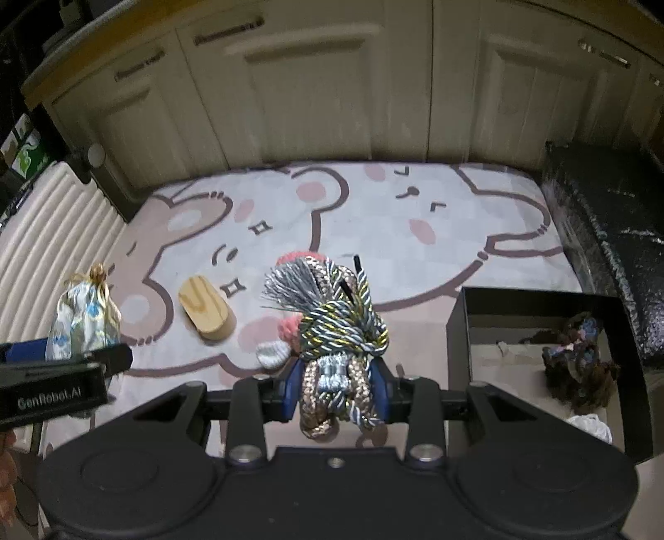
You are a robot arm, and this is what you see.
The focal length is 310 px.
Looking at the surface at <589, 320> and the surface at <97, 258>, the camera sits closer to the surface at <589, 320>.
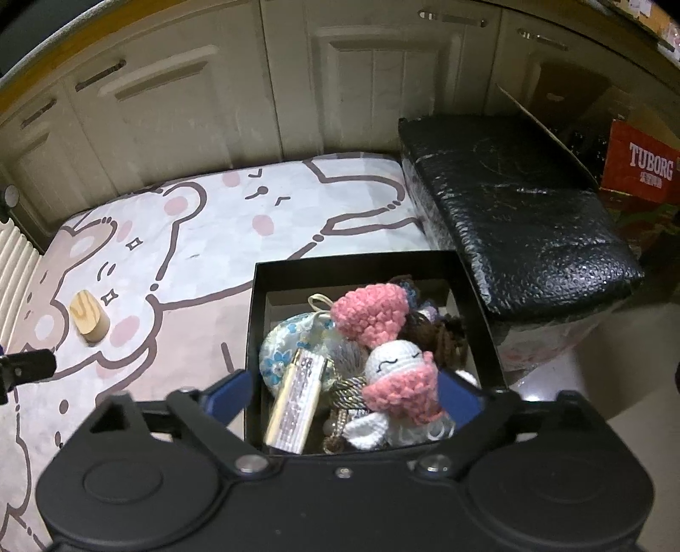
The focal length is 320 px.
Looking at the surface at <406, 158> and the surface at <513, 155>, the camera sits closer to the surface at <513, 155>.
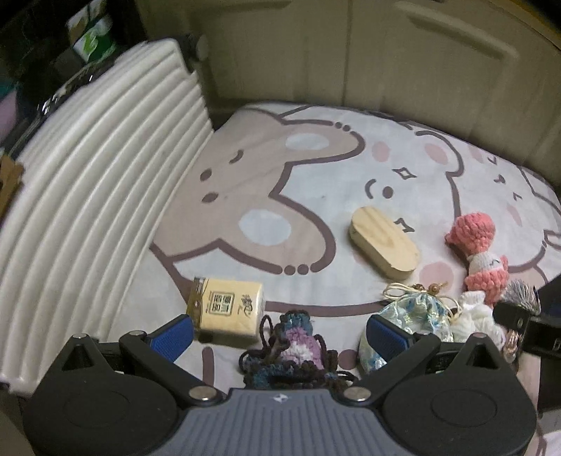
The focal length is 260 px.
Looking at the surface at <305, 312> and the surface at <280, 396>, the camera sits closer to the surface at <280, 396>.
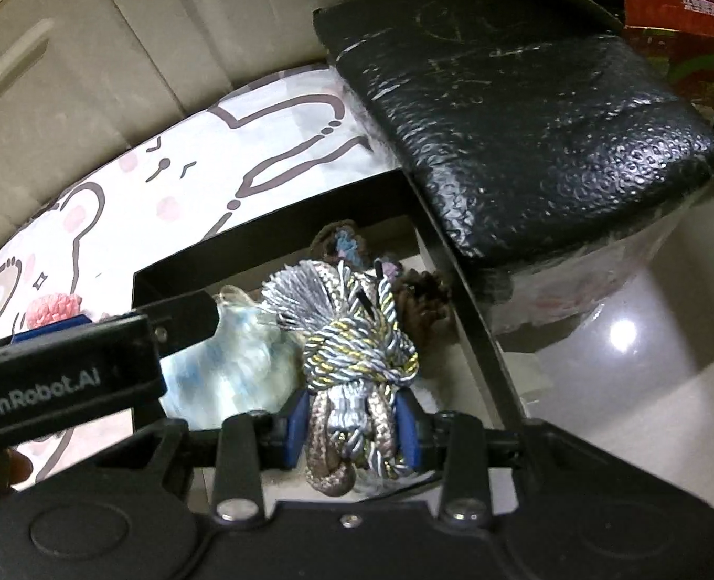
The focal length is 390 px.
Looking at the surface at <227, 194> and the surface at <452, 67>, the camera sits closer to the surface at <452, 67>.
